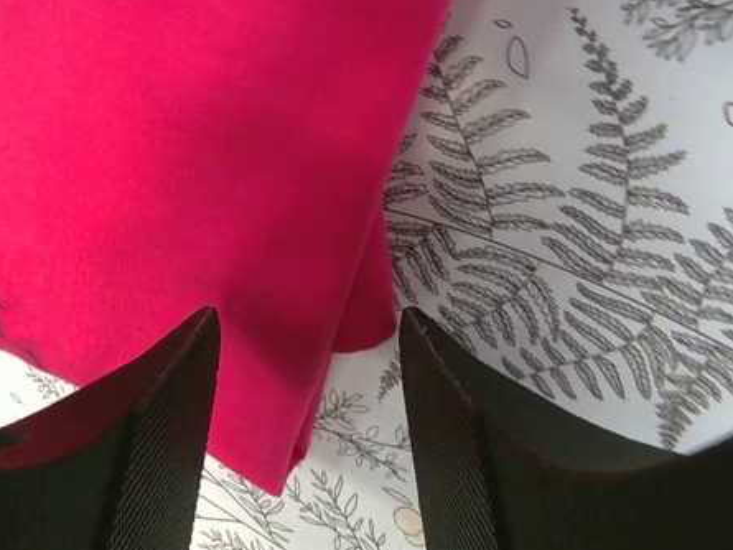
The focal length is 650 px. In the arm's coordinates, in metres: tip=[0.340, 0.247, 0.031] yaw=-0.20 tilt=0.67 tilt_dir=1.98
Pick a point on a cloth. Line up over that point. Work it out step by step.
Cloth: pixel (55, 38)
Going straight down, the gripper lands at: (307, 322)
Error right in the picture ≈ -0.053 m
Error up in the picture ≈ 0.063 m
Picture right, in the arm's axes = (cos(yaw), sin(yaw)) = (cos(-0.20), sin(-0.20)) = (0.980, -0.199)
Picture up, in the arm's axes = (-sin(yaw), cos(yaw)) = (0.199, 0.980)
Move = error right × picture right + error up × picture up = -0.053 × (0.980, -0.199) + 0.063 × (0.199, 0.980) = (-0.039, 0.072) m
Goal = tip + move = (0.340, 0.247) + (-0.039, 0.072) = (0.301, 0.319) m
Distance to move = √((-0.039)² + 0.072²) = 0.082 m
Already lined up (within 0.02 m)? 0.082 ≥ 0.02, so no
